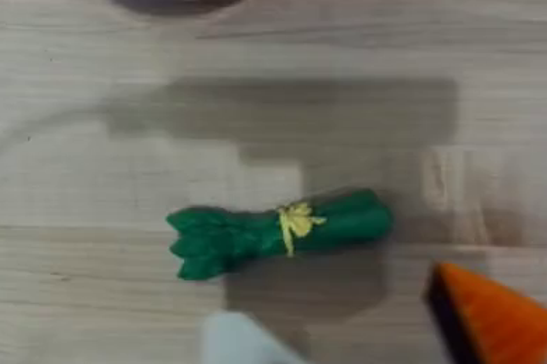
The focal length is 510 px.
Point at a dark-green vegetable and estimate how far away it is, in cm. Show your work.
Pixel: (276, 229)
Edge pixels: (170, 249), (382, 201)
Size in the image = sqrt((382 - 170)**2 + (249 - 201)**2) = 217 px
Physical size ~ 9.6 cm
Distance = focal length * physical size / size in the image = 510 * 9.6 / 217 = 22.6 cm
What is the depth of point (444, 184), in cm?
24.7
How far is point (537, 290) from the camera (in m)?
0.255
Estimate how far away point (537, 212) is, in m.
0.249
